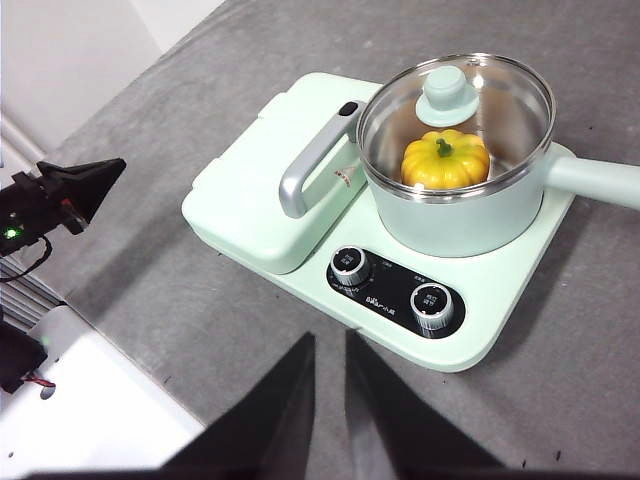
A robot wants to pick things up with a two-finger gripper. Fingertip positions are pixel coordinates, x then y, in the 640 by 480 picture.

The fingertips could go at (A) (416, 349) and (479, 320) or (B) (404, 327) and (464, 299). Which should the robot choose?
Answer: B

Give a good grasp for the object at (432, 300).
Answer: [[400, 314], [465, 303]]

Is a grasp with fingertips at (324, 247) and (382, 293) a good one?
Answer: Yes

